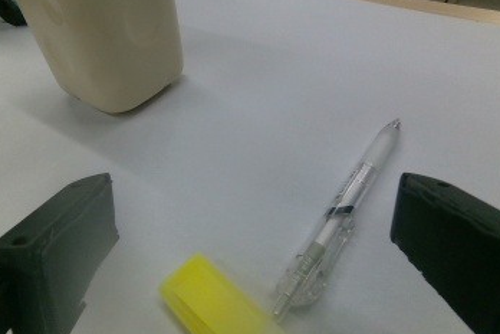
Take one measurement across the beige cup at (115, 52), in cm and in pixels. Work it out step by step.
Real span ≈ 9.3 cm
Edge pixels: (43, 52), (181, 52)
Span in pixels = 181 - 43 = 138 px
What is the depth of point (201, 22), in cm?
33.7
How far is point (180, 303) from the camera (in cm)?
12.0
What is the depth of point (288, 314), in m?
0.126
